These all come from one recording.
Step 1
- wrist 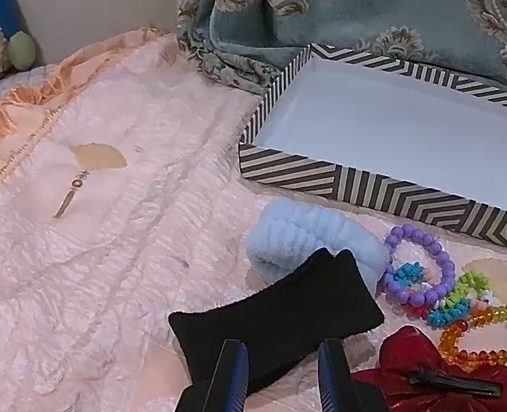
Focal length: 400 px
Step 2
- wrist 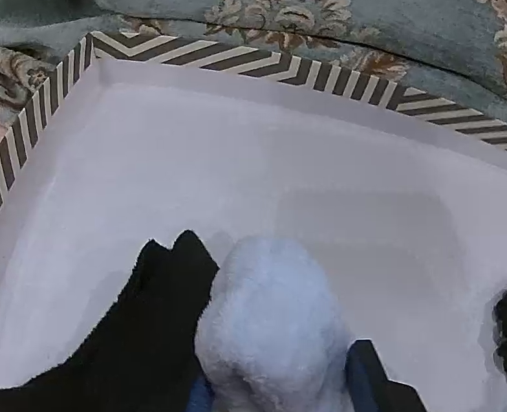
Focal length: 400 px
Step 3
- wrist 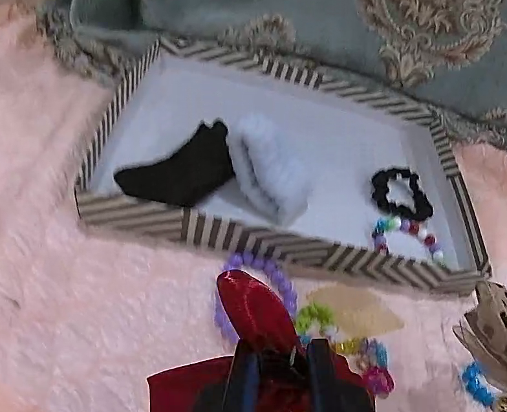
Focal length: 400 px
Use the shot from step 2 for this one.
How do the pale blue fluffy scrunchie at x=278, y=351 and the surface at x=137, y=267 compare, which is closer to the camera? The pale blue fluffy scrunchie at x=278, y=351.
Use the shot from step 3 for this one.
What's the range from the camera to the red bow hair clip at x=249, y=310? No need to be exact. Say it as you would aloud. Twelve centimetres.
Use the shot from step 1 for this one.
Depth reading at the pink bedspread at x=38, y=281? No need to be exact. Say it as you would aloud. Twenty-five centimetres.
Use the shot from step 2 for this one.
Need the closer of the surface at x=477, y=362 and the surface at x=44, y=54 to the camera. The surface at x=477, y=362.
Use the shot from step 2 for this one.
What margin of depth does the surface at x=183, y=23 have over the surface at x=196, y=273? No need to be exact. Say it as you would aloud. Ten centimetres.
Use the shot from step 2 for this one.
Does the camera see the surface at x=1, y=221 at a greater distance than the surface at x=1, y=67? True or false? False.
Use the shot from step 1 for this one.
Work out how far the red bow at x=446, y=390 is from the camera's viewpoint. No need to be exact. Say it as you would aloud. Seventeen centimetres.
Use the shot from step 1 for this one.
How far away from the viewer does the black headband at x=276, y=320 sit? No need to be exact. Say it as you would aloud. Nineteen centimetres.
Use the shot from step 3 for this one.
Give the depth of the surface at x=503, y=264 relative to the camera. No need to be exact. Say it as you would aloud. Thirty-four centimetres.
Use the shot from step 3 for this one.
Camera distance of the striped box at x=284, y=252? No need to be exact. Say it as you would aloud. Twenty-eight centimetres.
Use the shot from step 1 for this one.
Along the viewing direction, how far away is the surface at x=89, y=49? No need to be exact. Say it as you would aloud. Fifty-five centimetres.
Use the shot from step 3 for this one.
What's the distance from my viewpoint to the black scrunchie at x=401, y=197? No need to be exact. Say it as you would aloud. Thirty-seven centimetres.
